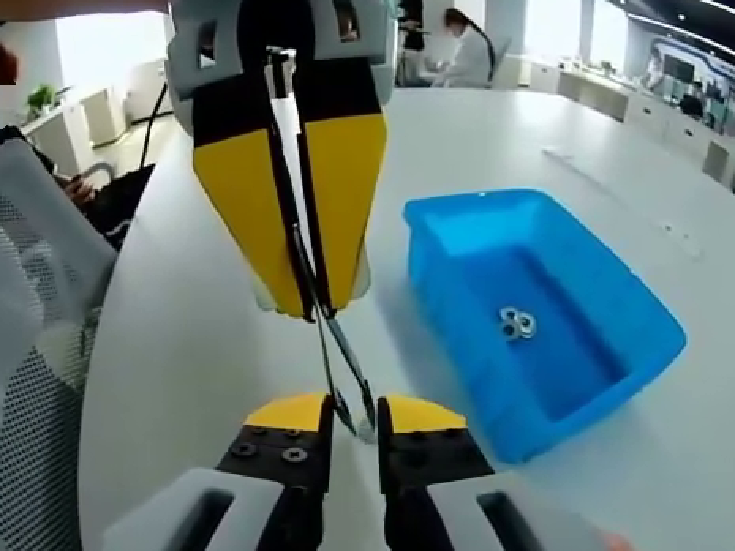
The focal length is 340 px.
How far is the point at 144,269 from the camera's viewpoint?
0.778 ft

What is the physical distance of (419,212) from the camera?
19.7cm

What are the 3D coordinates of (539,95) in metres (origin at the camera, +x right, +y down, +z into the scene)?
(0.568, -0.568, 0.866)

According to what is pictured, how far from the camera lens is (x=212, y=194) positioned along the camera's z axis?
0.07 m

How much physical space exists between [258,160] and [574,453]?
0.634ft

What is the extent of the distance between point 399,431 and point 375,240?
0.20 meters

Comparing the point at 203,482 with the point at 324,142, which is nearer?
the point at 203,482

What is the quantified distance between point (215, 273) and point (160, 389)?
0.10 metres

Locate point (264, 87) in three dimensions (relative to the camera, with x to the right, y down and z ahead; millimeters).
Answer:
(-29, -52, 80)

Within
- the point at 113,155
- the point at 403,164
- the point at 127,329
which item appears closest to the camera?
the point at 127,329

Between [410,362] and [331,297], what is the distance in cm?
12.0

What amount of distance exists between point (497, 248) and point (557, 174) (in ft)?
0.76

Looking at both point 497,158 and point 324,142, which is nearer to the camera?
point 324,142

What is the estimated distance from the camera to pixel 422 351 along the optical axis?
7.49 inches

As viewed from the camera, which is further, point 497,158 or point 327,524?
point 497,158

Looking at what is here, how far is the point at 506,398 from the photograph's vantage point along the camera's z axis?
13.0cm

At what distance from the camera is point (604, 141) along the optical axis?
1.771 ft

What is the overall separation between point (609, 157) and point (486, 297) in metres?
0.49

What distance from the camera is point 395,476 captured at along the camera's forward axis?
6.6 centimetres

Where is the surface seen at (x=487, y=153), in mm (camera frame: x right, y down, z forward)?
(168, -165, 420)

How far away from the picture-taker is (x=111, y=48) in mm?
2381

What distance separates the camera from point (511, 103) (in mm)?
700

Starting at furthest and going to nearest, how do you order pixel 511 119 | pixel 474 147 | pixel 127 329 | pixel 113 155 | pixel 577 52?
pixel 577 52
pixel 113 155
pixel 511 119
pixel 474 147
pixel 127 329
